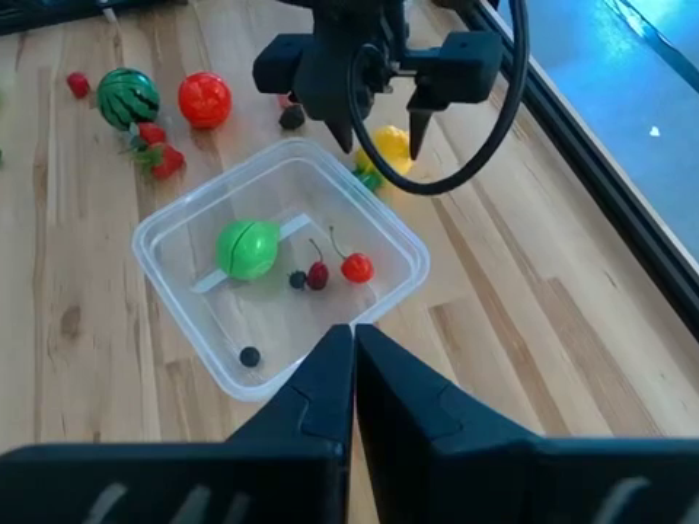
camera-nearest of the surface at (690, 230) and the surface at (653, 403): The surface at (653, 403)
depth at the surface at (96, 421): 33.6 cm
sensor-to-surface at (436, 390) distance: 7.4 cm
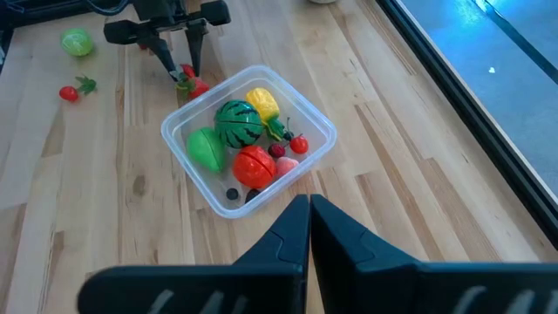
depth at the surface at (263, 173): 34.7 cm
sensor-to-surface at (479, 197) distance: 36.2 cm
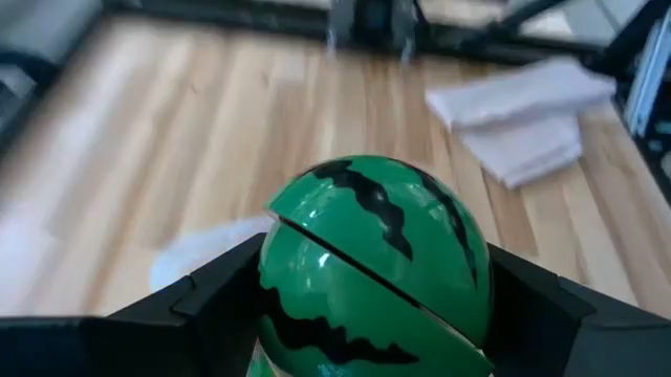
depth at the surface at (318, 133): 40.1 cm
sensor-to-surface at (319, 68) distance: 46.5 cm
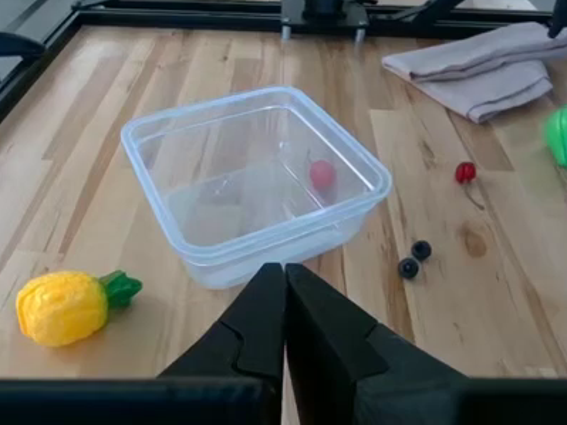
depth at the surface at (115, 280): 31.1 cm
sensor-to-surface at (411, 20) distance: 67.0 cm
